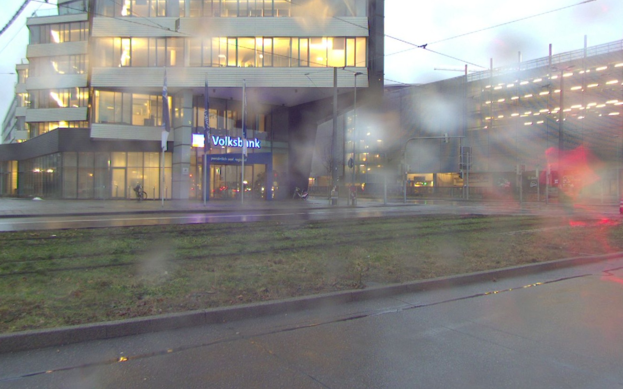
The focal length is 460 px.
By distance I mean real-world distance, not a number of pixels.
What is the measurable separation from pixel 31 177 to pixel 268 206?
3218 centimetres

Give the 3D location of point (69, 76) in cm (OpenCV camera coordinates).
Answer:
(-2764, -1297, 5020)

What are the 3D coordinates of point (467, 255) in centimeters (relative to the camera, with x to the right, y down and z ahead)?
(287, 109, 908)

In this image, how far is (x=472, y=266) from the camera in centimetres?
812

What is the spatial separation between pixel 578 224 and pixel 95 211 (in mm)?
17780

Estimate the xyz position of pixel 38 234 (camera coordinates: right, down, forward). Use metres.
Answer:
(-6.96, 0.99, 11.26)

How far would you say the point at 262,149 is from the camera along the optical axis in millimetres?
38565

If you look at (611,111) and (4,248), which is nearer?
(4,248)

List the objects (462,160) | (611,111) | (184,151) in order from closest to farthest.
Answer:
1. (184,151)
2. (462,160)
3. (611,111)

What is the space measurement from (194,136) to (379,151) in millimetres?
14928

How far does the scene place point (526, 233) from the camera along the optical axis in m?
13.5

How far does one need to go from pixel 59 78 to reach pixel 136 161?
2236 centimetres

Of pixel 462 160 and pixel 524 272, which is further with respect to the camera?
pixel 462 160

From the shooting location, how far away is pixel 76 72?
50098 millimetres

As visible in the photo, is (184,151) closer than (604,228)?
No

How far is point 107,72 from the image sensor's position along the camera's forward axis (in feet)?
110

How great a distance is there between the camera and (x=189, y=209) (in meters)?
21.2

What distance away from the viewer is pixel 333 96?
103 feet

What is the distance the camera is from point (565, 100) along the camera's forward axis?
267 ft

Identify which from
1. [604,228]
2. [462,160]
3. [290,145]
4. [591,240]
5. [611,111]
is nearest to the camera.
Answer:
[591,240]

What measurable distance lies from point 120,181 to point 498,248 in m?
33.0

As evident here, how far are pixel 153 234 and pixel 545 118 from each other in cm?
8559

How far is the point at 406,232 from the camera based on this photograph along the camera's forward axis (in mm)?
13260
